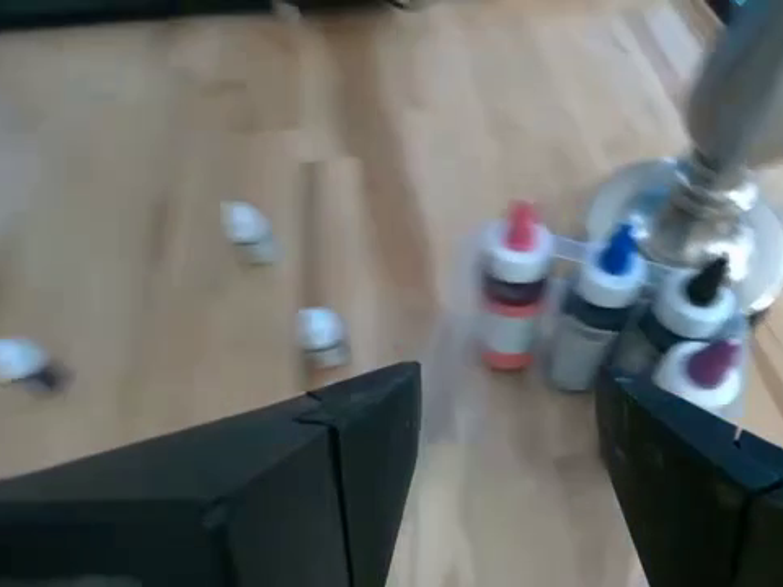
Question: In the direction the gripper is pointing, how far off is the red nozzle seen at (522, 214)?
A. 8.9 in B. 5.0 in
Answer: B. 5.0 in

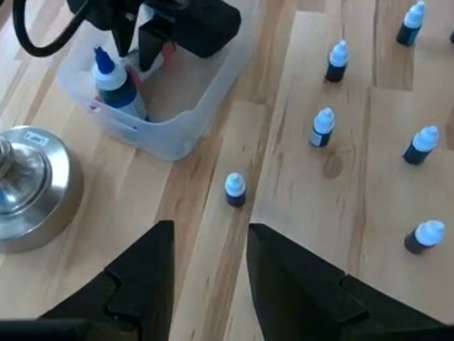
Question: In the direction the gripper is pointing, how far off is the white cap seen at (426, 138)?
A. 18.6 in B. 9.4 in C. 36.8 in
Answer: B. 9.4 in

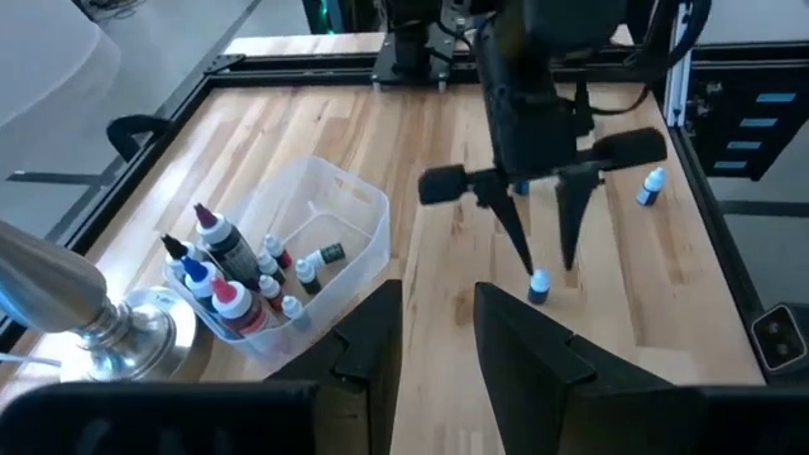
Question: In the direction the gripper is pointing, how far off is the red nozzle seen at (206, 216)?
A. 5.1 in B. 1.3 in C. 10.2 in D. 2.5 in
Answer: C. 10.2 in

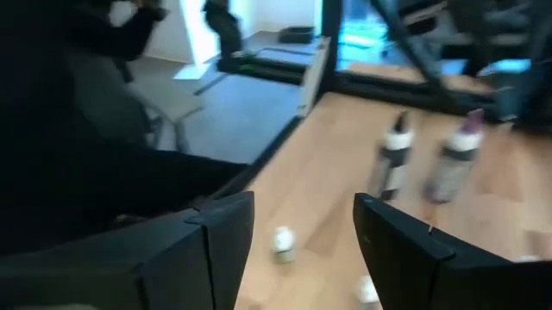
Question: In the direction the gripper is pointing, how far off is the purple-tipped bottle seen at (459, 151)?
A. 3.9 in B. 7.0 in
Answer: B. 7.0 in

